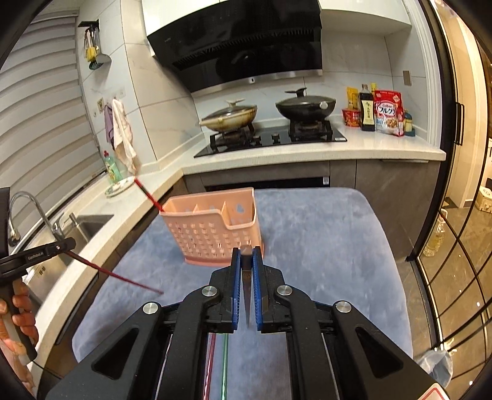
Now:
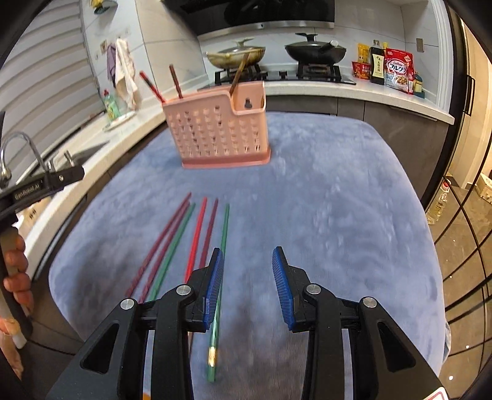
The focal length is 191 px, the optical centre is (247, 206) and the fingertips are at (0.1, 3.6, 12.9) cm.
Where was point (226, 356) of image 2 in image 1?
out of view
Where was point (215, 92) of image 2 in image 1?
[208, 210]
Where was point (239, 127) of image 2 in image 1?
[232, 238]
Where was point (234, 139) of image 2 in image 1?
[229, 246]
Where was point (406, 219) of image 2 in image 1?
[383, 306]
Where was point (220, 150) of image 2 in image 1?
[218, 253]
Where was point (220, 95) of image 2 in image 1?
[213, 213]
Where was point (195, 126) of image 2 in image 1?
[193, 235]
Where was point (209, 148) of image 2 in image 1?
[208, 251]
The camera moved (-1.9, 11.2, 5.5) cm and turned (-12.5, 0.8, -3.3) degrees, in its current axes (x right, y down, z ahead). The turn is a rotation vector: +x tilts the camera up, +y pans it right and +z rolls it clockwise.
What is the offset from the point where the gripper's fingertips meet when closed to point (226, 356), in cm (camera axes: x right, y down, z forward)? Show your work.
Match in image 1: out of view, so can't triangulate
Depth ~ 14.5 cm
Right of the camera ~ -2.1 cm
Down from the camera ~ 14.7 cm
Offset = (right, down, depth) - fingertips = (-2.1, 14.7, 14.5) - (0.1, 3.6, 12.9) = (-2.2, 11.1, 1.6) cm
Between the fingers? no
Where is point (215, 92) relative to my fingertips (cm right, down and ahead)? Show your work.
Match in image 1: (208, 210)
Lens distortion: too large to triangulate
Depth ~ 25.7 cm
Right of the camera ~ -5.0 cm
Down from the camera ~ -17.8 cm
Offset = (right, down, depth) - fingertips = (-5.0, -17.8, 25.7) - (0.1, 3.6, 12.9) = (-5.1, -21.4, 12.8) cm
Between the fingers? no
